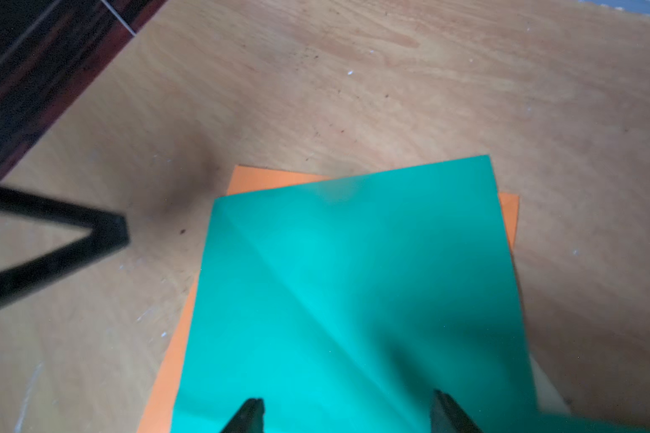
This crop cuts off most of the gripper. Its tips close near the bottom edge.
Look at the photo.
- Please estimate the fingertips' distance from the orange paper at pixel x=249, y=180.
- 0.165 m.
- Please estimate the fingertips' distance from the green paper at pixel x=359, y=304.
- 0.067 m.
